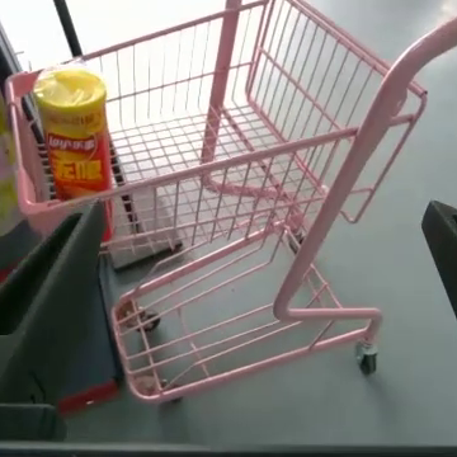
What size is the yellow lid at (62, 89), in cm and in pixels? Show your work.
Actual size ~ 6.4 cm
Edge pixels: (33, 89), (104, 89)
Apparent size = 104 - 33 = 71 px
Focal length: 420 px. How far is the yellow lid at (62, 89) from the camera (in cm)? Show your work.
Distance from the camera = focal length * actual size / apparent size = 420 * 6.4 / 71 = 37.9 cm
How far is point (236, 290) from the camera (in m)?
1.169
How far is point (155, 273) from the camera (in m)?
1.231
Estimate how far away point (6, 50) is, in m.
0.725
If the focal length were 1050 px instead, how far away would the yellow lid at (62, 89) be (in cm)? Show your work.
Distance from the camera = focal length * actual size / apparent size = 1050 * 6.4 / 71 = 94.6 cm
